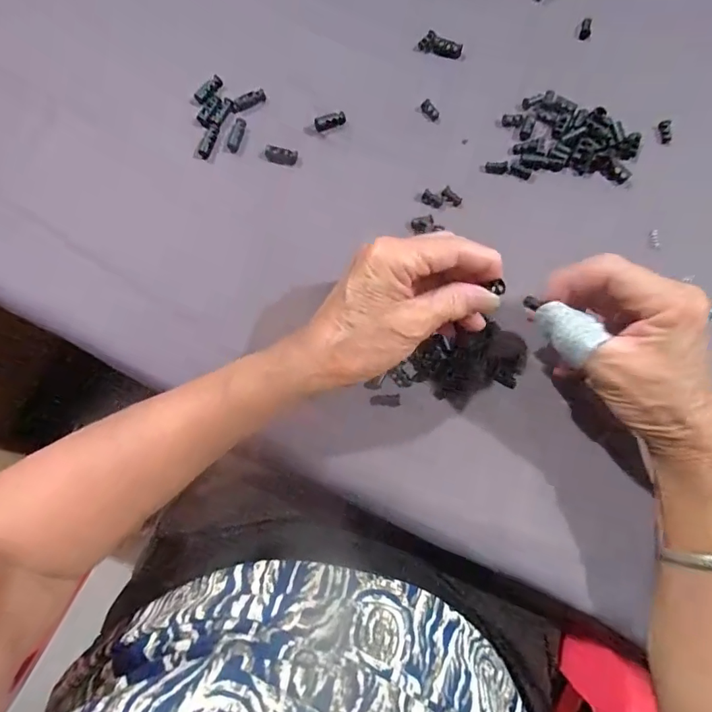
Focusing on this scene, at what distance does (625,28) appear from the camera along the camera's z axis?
0.45 meters

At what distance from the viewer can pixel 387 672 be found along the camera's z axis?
256 millimetres

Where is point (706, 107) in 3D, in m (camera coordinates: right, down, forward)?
(0.324, -0.229, 0.420)

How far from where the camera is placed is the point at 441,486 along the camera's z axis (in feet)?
1.01

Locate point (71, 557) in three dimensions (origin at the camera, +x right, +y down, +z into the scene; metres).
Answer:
(-0.163, 0.116, 0.261)

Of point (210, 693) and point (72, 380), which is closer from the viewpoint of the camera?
point (210, 693)

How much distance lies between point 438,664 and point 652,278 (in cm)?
25.2

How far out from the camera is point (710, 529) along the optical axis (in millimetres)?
245

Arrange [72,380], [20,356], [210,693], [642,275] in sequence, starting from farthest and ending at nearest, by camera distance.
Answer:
[72,380], [20,356], [642,275], [210,693]

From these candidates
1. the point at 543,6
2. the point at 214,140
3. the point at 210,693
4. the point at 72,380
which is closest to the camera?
the point at 210,693

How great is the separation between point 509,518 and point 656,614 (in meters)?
0.10

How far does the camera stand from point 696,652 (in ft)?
0.85

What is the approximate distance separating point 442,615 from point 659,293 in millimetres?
233

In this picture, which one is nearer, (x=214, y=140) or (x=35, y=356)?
(x=214, y=140)

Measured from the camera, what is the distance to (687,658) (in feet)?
0.85

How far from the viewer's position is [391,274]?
245 millimetres

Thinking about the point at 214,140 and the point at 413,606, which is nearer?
the point at 413,606

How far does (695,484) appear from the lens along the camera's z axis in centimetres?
24.7

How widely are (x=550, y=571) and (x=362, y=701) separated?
144mm

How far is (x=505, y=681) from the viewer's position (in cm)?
30.7

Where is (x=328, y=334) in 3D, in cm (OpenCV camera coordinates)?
(-1.5, -1.2, 24.8)

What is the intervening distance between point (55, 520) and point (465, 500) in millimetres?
248

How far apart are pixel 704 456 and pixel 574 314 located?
0.328ft
